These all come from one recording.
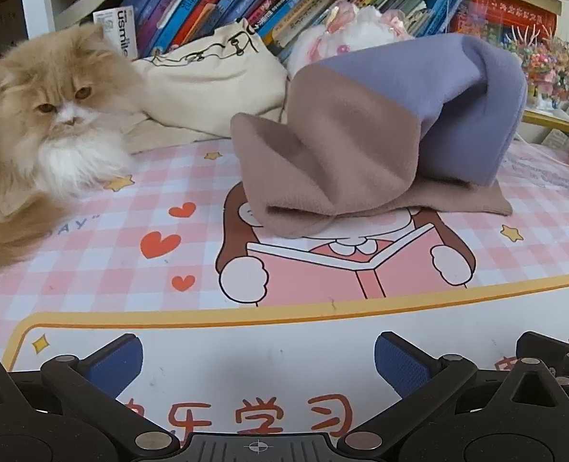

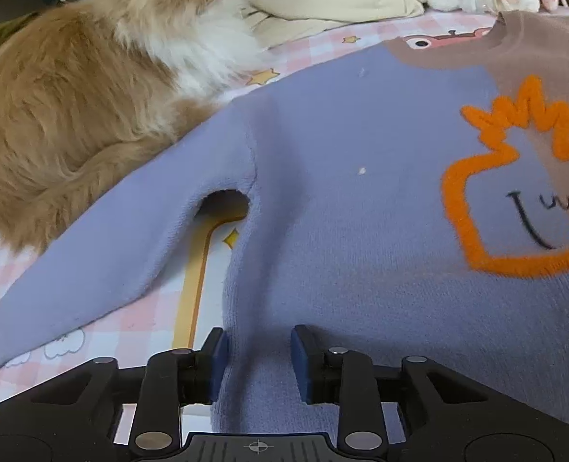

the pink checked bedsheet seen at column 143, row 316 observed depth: 20.7 centimetres
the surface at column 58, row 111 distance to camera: 24.7 centimetres
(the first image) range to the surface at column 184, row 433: 15.7 centimetres
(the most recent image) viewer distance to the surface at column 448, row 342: 13.2 centimetres
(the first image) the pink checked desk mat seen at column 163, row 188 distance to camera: 34.5 centimetres
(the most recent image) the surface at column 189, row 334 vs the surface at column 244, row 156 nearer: The surface at column 189, row 334
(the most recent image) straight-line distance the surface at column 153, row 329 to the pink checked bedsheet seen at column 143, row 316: 1.4 centimetres
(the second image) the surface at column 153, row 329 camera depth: 19.9 centimetres
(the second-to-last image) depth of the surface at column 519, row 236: 29.5 centimetres
